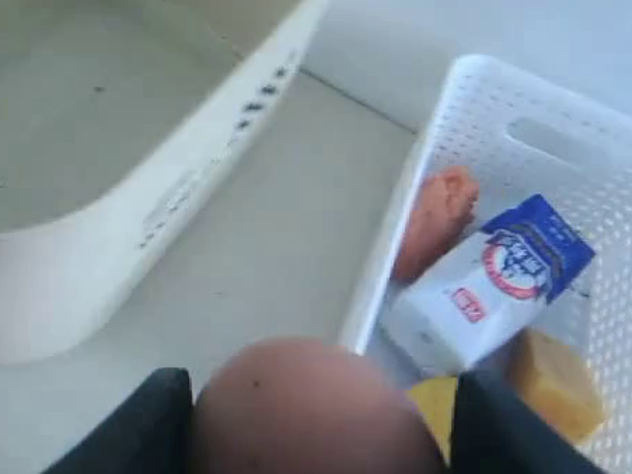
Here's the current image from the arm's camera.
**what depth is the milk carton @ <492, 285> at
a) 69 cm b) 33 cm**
b

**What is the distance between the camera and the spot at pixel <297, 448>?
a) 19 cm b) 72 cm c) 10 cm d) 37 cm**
c

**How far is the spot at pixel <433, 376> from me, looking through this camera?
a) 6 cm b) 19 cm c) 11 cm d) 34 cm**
d

